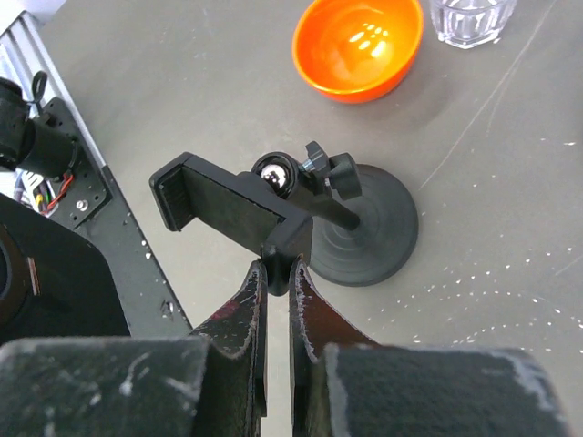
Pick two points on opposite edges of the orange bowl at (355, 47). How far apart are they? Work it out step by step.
Physical span ≈ 10.8 cm
Opposite edges: (292, 51), (416, 51)
Apparent span = 416 − 292 = 124 px
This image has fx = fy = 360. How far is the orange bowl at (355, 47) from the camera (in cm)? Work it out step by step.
Distance = focal length × physical span ÷ apparent span = 360 × 10.8 ÷ 124 = 31.4 cm
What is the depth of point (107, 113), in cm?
47.6
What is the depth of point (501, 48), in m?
0.32
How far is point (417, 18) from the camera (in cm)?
28.9
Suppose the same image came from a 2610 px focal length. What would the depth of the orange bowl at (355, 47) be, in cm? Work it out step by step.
Distance = focal length × physical span ÷ apparent span = 2610 × 10.8 ÷ 124 = 227.3 cm
